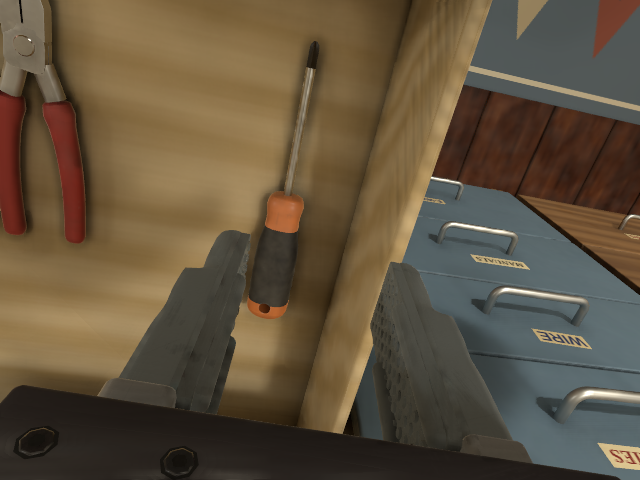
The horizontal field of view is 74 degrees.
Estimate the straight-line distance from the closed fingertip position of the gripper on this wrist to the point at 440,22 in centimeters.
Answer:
15.1

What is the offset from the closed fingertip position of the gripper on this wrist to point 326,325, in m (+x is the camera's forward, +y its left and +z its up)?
(0.217, -0.008, -0.059)

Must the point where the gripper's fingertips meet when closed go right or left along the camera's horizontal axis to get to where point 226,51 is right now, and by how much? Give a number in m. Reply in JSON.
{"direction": "left", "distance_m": 0.057}

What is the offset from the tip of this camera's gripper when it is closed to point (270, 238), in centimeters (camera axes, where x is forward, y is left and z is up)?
(15.6, 3.4, 1.6)

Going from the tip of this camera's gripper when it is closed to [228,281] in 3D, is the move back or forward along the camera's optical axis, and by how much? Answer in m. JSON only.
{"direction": "back", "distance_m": 0.038}

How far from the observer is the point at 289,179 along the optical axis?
300 millimetres

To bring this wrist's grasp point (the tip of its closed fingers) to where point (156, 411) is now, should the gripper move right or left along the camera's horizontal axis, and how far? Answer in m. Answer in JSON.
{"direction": "left", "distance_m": 0.021}

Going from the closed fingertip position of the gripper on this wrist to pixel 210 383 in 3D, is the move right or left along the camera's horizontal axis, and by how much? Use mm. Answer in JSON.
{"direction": "left", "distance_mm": 19}

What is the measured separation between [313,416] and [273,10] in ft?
1.019

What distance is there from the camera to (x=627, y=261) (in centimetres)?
76.6

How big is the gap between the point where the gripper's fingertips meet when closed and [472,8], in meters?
0.135

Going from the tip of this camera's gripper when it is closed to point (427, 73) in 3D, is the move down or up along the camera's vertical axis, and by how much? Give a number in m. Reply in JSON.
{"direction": "up", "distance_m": 0.101}

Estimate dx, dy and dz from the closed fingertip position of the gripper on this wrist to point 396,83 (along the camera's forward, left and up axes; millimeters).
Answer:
(120, -51, 115)

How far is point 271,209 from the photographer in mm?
302

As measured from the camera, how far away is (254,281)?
0.324 metres

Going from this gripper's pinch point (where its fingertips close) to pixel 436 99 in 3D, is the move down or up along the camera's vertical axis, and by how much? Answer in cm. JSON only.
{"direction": "up", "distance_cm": 8.2}

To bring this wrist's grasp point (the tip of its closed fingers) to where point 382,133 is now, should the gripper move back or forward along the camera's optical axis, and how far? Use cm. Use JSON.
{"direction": "forward", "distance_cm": 13.4}

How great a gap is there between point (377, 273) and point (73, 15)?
239mm

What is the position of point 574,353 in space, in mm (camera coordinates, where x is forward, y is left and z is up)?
(466, -278, -124)

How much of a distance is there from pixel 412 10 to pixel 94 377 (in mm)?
395
